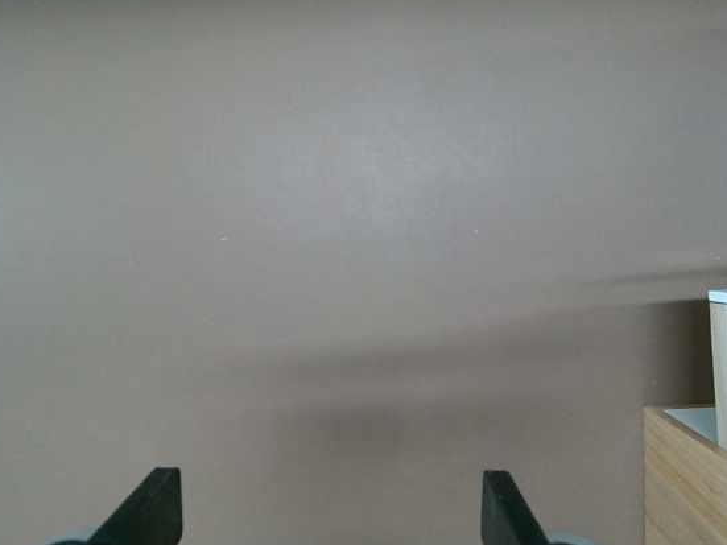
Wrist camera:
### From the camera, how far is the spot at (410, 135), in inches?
21.6 inches

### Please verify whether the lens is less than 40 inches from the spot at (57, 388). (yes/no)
yes

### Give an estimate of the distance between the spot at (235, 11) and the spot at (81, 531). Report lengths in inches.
24.2 inches

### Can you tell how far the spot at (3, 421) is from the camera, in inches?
23.2 inches

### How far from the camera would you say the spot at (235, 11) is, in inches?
21.9 inches

